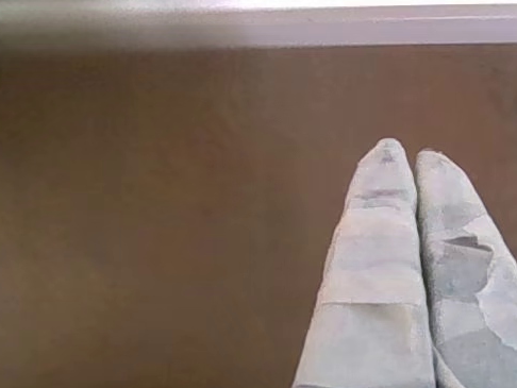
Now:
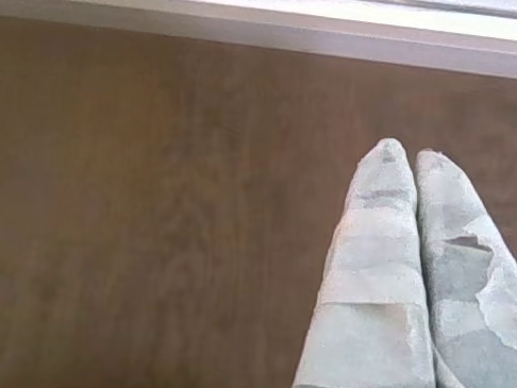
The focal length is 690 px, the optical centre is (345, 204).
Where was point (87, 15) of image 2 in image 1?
[402, 34]
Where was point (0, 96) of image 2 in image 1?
[320, 127]
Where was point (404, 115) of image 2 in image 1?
out of view
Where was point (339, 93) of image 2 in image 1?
out of view
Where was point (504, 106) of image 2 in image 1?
out of view
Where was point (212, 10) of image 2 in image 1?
out of view
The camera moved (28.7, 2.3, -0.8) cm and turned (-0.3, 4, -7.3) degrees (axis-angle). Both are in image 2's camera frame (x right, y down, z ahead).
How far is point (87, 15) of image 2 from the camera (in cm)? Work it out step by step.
Same point in image 1: (402, 34)
Lens distortion: small
With the camera's turn undone = (402, 34) rotated by (0.3, -4, 7.3) degrees = (375, 36)
Parallax in x = 375 - 87 = 288 px
Pixels from centre = 375 - 345 = 30 px
Depth = (focal length * move right - pixels from centre * move ahead) / parallax = (690 * 28.7 - 30 * (-0.8)) / 288 = (19803 - (-24)) / 288 = 19827 / 288 = 68.8 cm
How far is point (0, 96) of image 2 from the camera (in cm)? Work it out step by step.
Same point in image 1: (320, 127)
Lens distortion: small
With the camera's turn undone = (320, 127) rotated by (0.3, -4, 7.3) degrees = (282, 117)
Parallax in x = 282 - 0 = 282 px
Pixels from centre = 282 - 345 = -63 px
Depth = (focal length * move right - pixels from centre * move ahead) / parallax = (690 * 28.7 - (-63) * (-0.8)) / 282 = (19803 - 50.4) / 282 = 19752.6 / 282 = 70.0 cm
